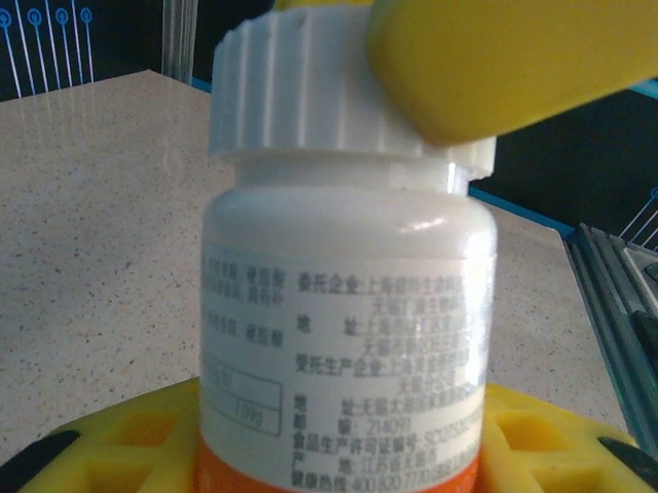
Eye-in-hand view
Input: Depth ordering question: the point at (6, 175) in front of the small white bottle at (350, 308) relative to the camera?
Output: No.
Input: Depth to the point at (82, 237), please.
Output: The distance between the lens and the point at (82, 237) is 32.4 cm.
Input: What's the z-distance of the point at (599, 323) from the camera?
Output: The range from the camera to the point at (599, 323) is 46.0 cm.
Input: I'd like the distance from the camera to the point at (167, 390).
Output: Along the camera's viewing axis, the point at (167, 390) is 7.5 cm out.
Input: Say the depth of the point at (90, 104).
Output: Looking through the camera, the point at (90, 104) is about 51.1 cm away.
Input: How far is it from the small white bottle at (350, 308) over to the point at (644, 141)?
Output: The Euclidean distance from the small white bottle at (350, 308) to the point at (644, 141) measures 68.2 cm.
